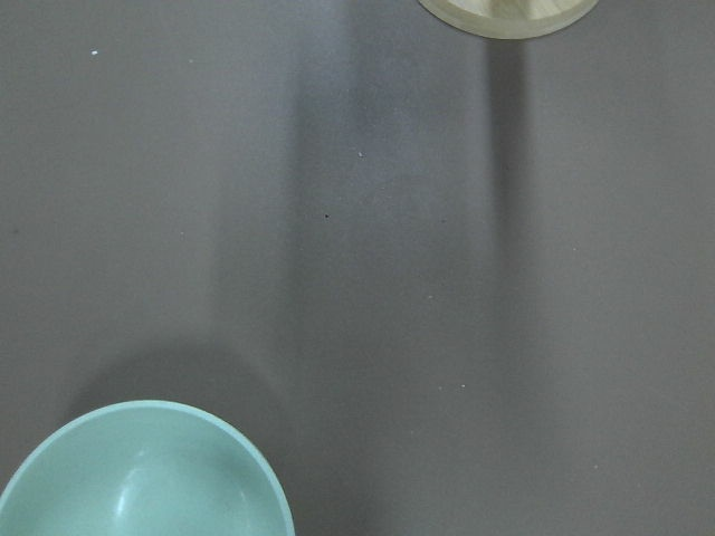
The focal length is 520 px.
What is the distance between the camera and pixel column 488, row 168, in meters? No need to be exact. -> 0.32 m
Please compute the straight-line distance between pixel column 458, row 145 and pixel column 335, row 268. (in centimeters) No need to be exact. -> 11 cm
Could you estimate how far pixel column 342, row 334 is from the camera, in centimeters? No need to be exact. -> 30 cm
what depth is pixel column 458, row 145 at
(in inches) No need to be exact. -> 13 in
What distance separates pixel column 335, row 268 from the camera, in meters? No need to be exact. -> 0.30 m
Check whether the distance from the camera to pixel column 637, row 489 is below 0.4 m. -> yes
